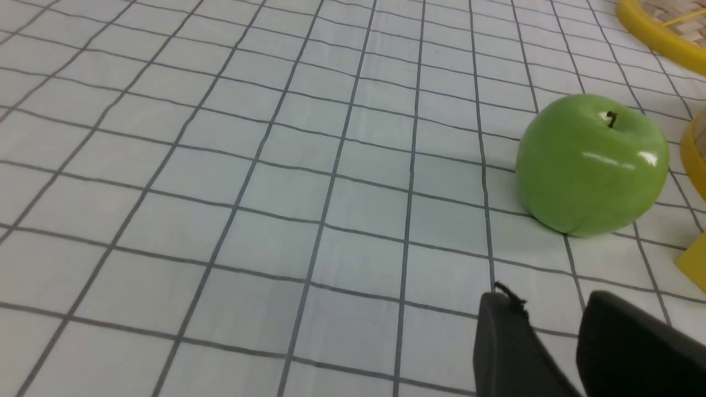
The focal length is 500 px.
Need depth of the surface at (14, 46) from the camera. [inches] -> Approximately 13.0 inches
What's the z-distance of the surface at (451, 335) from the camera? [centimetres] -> Approximately 23.5 centimetres
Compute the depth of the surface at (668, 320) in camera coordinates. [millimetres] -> Approximately 268 millimetres
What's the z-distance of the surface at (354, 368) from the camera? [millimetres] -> Approximately 215 millimetres
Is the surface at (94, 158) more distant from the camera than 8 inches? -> Yes
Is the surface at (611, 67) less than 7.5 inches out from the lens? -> No
